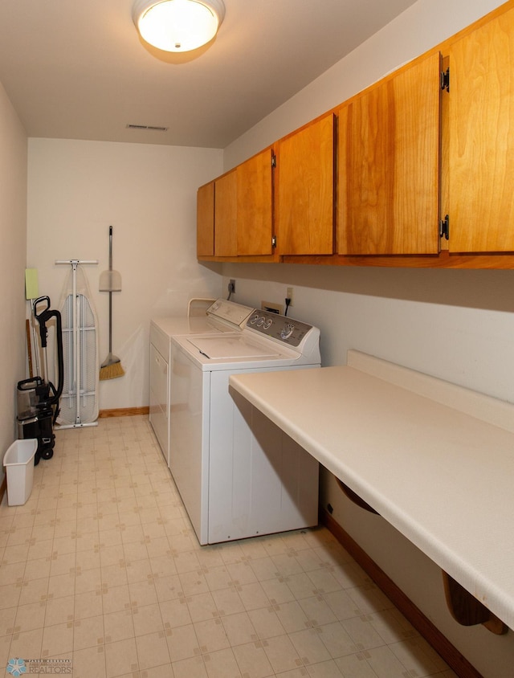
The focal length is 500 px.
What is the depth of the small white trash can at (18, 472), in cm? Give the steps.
Edges: (22, 439), (13, 506)
Actual size ≈ 37.6 cm
Size in pixels = √((22 - 13)² + (506 - 439)²) = 68 px
Distance from the camera = focal length × actual size / size in pixels = 500 × 37.6 / 68 = 276.5 cm
